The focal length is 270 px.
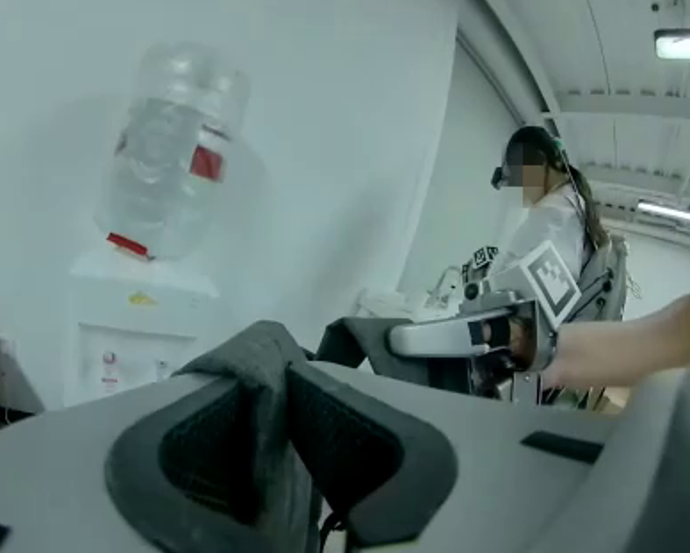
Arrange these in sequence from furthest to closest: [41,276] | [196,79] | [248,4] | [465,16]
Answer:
[465,16] → [248,4] → [41,276] → [196,79]

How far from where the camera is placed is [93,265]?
35.5 centimetres

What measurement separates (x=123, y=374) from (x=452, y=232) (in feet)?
6.433

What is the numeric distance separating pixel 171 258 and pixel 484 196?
7.650 feet

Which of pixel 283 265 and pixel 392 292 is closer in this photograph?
pixel 283 265

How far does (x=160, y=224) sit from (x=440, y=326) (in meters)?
0.502

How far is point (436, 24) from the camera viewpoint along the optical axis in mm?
1128

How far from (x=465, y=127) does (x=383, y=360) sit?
2.047 meters

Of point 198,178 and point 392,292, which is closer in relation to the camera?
point 198,178

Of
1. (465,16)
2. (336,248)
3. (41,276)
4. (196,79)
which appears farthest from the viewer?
(465,16)

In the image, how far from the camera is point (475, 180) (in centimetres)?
197.4

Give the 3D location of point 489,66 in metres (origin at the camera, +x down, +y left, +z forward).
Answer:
(-1.611, -1.280, 1.749)

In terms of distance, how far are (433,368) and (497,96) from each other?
8.927 feet

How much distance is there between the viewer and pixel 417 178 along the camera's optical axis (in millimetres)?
1300

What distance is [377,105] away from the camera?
1025 millimetres

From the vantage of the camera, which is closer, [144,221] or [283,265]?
[144,221]

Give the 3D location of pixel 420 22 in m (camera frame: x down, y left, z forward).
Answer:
(-1.277, -0.477, 1.050)

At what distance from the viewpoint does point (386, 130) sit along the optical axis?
1.093 metres

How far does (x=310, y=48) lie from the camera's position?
76.3 cm

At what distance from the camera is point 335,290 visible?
3.828ft

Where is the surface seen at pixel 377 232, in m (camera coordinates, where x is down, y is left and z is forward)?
(-0.198, -0.152, 1.224)

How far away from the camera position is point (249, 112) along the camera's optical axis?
71.4cm

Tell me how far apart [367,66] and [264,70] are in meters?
0.479
